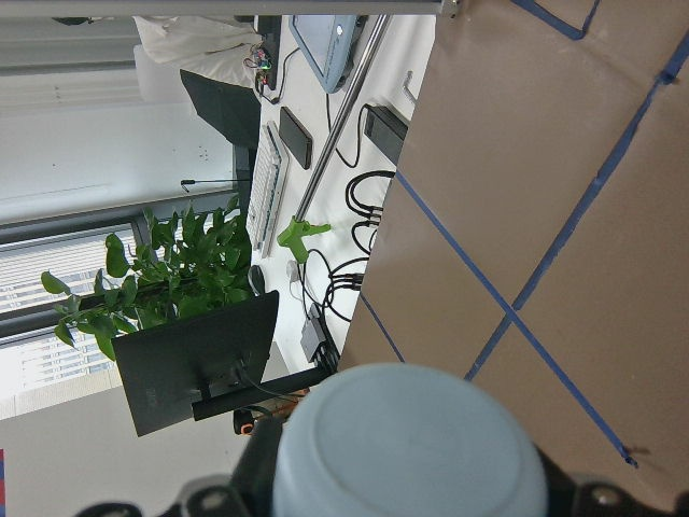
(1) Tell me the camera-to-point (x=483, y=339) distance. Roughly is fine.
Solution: The depth is 55 cm.
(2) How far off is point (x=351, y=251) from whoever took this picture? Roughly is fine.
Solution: Around 98 cm.
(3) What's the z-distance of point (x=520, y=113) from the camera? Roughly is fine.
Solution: I'd estimate 44 cm.
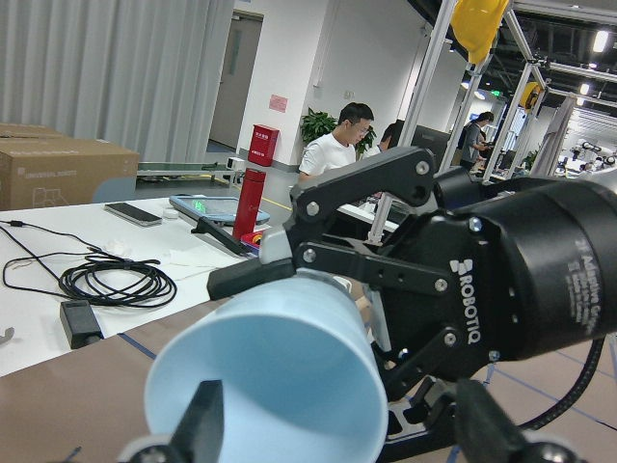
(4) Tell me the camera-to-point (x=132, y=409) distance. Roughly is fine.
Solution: The depth is 53 cm.
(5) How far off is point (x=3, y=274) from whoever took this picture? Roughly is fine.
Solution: Around 87 cm.
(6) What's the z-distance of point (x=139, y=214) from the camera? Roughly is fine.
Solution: I'd estimate 133 cm.
